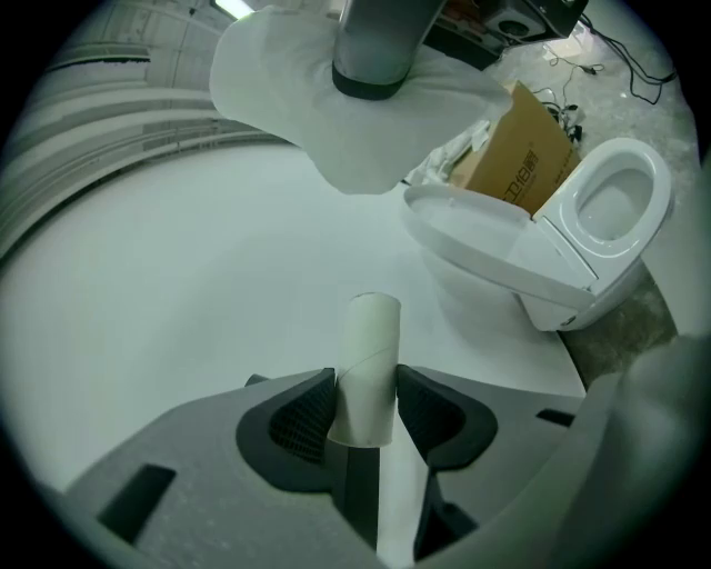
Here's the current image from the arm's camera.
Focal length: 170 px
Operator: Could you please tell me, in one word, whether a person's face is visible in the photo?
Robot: No
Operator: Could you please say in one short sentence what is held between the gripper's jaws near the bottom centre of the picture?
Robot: It is a pale, hollow-looking cardboard tube.
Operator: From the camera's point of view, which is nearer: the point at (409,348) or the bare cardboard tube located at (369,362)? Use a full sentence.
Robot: In this photo, of the point at (409,348) and the bare cardboard tube located at (369,362), the one closer to the camera is the bare cardboard tube located at (369,362).
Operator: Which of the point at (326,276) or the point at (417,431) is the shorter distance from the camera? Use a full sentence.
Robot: Comparing the point at (326,276) and the point at (417,431), the smaller distance from the camera belongs to the point at (417,431).
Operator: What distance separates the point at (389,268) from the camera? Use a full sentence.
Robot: The camera sees the point at (389,268) at a depth of 36.2 centimetres.
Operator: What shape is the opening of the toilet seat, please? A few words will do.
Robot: A rounded oval
